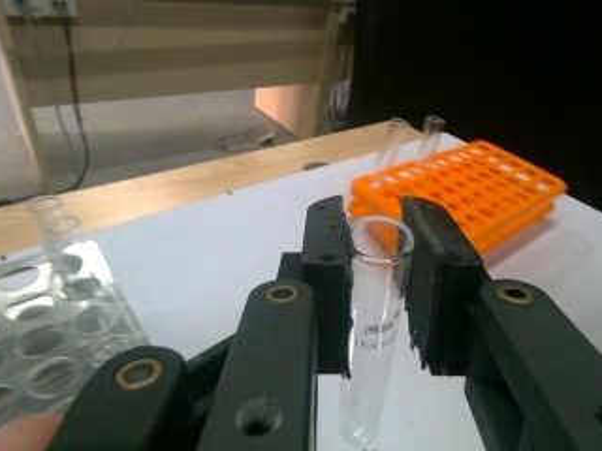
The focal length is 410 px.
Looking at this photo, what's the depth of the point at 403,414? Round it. 26 cm.
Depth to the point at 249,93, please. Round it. 253 cm.
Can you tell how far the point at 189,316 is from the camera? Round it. 31 cm.
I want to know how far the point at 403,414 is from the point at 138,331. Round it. 17 cm.
